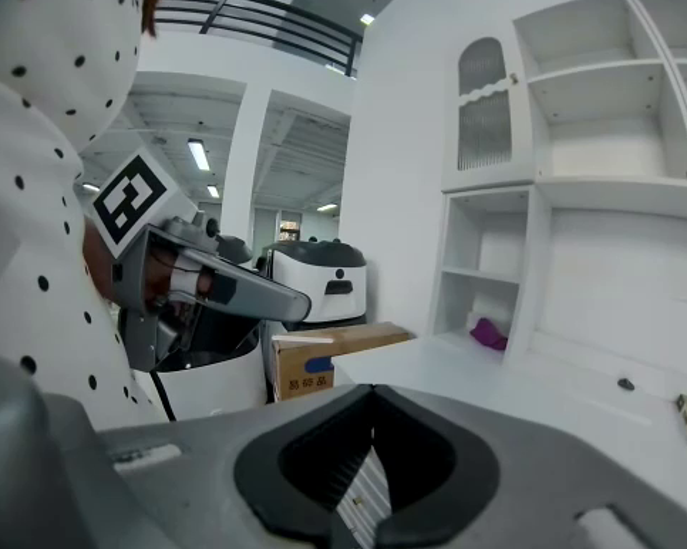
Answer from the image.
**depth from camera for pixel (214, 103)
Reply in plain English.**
The distance between the camera and pixel (214, 103) comes out to 1.92 m.

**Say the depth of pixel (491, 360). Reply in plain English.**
In this image, the depth of pixel (491, 360) is roughly 0.50 m.

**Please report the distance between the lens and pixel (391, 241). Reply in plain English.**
The z-distance from the camera to pixel (391, 241) is 1.24 m.

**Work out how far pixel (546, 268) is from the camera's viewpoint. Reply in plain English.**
The range from the camera to pixel (546, 268) is 0.50 m.

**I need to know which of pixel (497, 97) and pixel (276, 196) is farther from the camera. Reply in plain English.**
Of pixel (497, 97) and pixel (276, 196), the one with the larger depth is pixel (276, 196).

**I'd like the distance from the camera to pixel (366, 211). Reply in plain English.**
In camera coordinates, pixel (366, 211) has a depth of 1.51 m.

